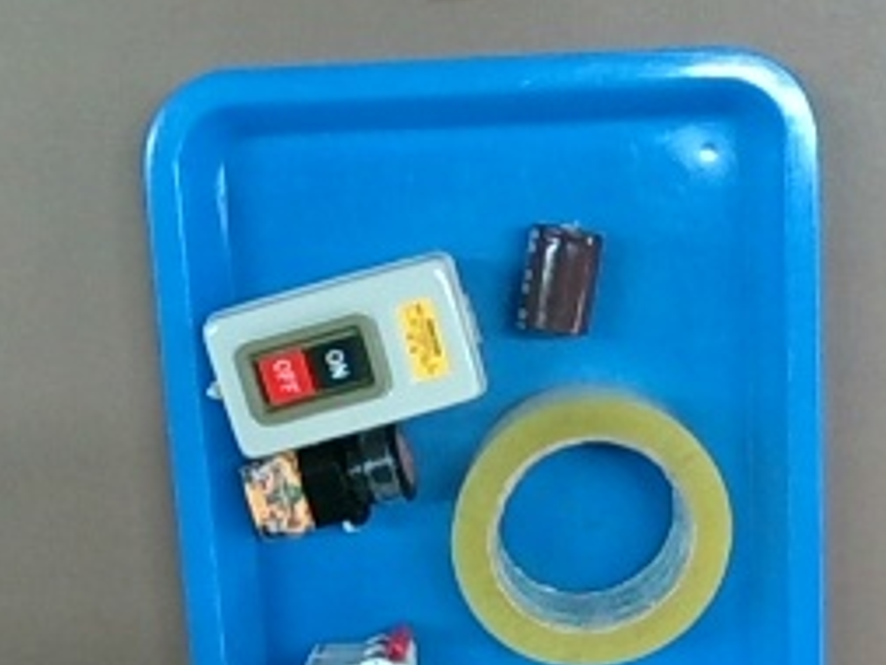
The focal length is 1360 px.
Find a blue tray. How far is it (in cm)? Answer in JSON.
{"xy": [288, 176], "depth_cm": 55.5}
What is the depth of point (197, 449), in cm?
54.7
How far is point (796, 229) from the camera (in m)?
0.54
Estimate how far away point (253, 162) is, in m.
0.55
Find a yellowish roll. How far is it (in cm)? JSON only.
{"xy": [562, 624], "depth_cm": 55.1}
